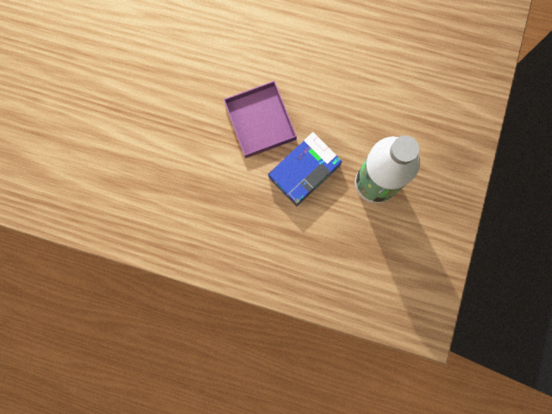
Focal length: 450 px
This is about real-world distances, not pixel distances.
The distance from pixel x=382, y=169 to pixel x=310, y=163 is 5.6 inches.
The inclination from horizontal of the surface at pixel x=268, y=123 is 0 degrees.
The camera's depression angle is 81 degrees.
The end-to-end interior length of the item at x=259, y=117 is 3.6 inches.
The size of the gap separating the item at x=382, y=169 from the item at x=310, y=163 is 1.1 inches.
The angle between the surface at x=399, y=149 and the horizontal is 0 degrees.
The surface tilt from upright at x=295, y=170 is 90 degrees.
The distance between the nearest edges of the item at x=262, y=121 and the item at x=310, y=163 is 0.6 inches.
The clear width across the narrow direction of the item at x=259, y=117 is 3.2 inches.
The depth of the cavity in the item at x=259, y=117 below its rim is 0.6 inches.
